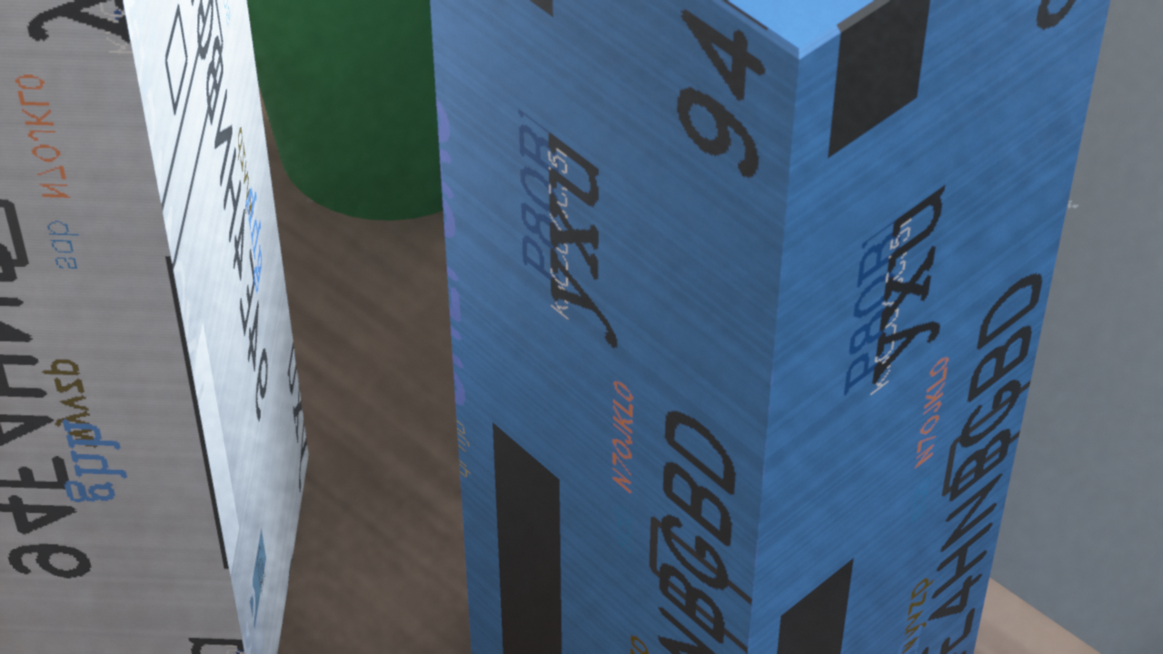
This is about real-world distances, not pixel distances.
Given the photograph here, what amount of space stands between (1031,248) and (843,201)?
6.3 centimetres

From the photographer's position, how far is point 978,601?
44.5 centimetres

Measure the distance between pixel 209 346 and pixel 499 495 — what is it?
0.193 ft

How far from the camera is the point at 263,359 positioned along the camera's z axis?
45.7 centimetres

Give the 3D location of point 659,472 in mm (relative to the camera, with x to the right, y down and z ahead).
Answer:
(12, 23, 372)

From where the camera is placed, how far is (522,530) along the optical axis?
1.388 feet

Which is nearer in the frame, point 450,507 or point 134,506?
point 134,506

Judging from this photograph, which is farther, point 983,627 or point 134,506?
point 983,627

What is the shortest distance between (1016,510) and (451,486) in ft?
0.398

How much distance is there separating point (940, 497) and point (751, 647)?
0.045 m

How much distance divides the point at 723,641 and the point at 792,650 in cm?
1.5

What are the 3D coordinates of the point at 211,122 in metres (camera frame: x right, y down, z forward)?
(-0.061, -0.034, 0.396)

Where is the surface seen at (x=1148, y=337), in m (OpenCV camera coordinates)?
(0.129, 0.002, 0.546)

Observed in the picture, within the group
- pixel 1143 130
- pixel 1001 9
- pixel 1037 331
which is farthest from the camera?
pixel 1143 130

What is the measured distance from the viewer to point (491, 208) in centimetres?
36.9

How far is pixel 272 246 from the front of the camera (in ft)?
1.518

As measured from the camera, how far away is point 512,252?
37.1 centimetres

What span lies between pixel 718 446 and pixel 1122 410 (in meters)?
0.204

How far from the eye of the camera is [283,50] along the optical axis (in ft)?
1.738

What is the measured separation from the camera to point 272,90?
0.549 metres

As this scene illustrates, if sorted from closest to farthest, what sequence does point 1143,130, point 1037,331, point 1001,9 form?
point 1001,9
point 1037,331
point 1143,130

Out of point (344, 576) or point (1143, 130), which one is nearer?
point (344, 576)

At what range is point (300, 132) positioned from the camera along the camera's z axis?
55.2 cm
